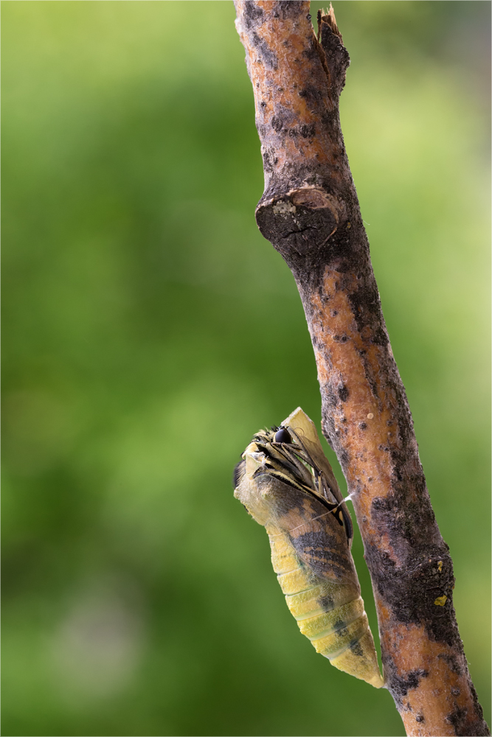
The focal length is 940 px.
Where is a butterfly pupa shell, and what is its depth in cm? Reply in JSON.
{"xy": [309, 542], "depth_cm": 9.9}
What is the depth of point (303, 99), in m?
0.08
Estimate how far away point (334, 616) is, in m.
0.10
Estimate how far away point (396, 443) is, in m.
0.08
